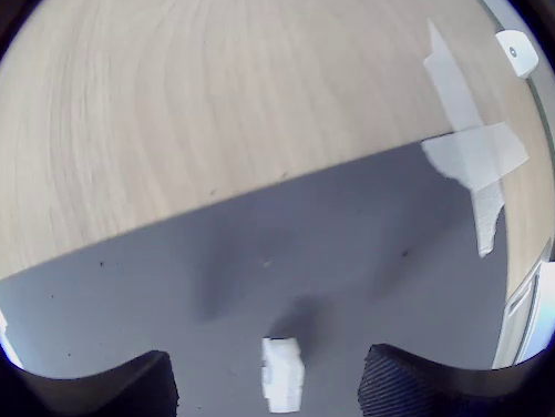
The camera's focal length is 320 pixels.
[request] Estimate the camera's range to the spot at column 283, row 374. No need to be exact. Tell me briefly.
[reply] I'd say 9 centimetres.
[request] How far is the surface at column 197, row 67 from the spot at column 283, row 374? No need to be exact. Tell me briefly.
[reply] ~12 centimetres
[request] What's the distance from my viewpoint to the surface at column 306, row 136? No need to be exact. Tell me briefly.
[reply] 11 centimetres from the camera.
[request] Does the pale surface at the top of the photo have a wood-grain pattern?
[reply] Yes, it does.
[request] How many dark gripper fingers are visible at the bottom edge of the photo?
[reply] Two dark gripper fingers are visible.
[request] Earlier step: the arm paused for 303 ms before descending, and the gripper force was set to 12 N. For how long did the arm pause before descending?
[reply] The arm paused for 303 ms before descending.
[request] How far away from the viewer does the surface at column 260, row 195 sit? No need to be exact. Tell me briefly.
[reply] The depth is 11 centimetres.
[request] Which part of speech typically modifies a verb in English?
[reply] An adverb typically modifies a verb.
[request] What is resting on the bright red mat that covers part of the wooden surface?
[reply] The mat is dark grey rather than red, and a small white object is resting on it.
